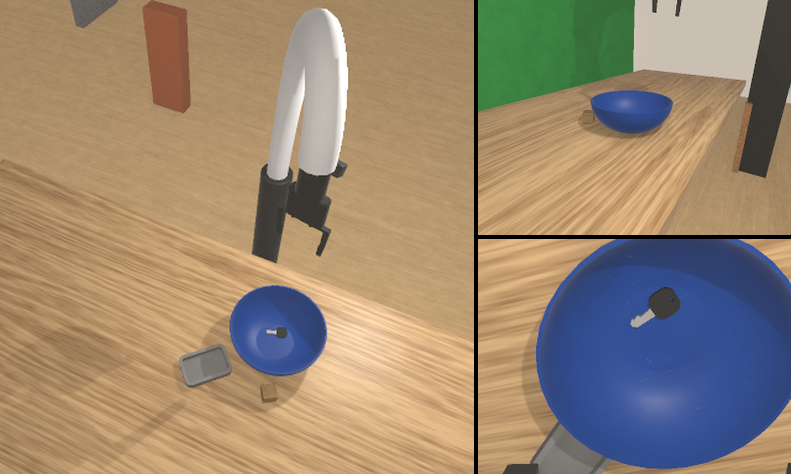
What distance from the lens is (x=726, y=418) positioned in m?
0.389

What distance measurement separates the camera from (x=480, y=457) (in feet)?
1.477

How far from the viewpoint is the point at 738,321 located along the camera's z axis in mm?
378

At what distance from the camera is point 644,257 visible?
348 millimetres

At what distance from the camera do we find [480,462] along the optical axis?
0.453 m
